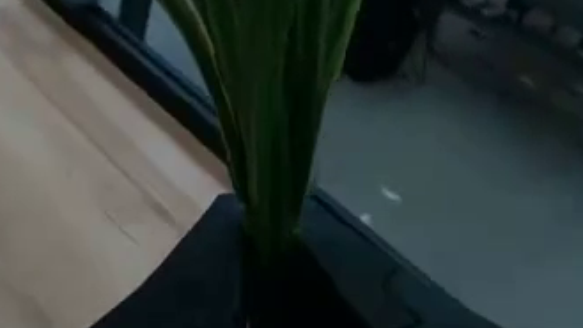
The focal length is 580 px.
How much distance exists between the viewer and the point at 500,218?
191.3cm

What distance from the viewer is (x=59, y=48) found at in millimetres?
397

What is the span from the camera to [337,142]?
187.8cm

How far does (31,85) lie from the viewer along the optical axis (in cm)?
35.7

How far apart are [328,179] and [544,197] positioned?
83.4 cm

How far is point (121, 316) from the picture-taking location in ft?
0.201

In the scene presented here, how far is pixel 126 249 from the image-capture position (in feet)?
0.969

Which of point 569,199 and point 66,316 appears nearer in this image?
point 66,316

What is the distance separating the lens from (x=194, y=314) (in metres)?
0.062

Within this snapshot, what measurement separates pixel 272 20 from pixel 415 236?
166.0 cm

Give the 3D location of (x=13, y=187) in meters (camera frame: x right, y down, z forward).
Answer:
(-0.149, 0.013, 0.294)

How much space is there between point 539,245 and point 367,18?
0.934 meters

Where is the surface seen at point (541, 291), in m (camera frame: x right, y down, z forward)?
(0.680, 0.348, 1.735)

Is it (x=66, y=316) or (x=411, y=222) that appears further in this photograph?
(x=411, y=222)

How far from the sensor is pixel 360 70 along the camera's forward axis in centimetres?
221.4

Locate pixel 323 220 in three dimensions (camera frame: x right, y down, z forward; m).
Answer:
(0.005, 0.009, 0.094)

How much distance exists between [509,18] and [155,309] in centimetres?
279.1

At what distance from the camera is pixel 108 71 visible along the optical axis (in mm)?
399

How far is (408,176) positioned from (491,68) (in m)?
1.124

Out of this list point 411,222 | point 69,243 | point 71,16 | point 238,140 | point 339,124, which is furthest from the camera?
point 339,124

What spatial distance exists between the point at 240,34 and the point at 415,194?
1795mm

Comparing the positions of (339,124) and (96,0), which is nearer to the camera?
(96,0)

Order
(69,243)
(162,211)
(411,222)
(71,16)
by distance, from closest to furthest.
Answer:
(69,243) → (162,211) → (71,16) → (411,222)
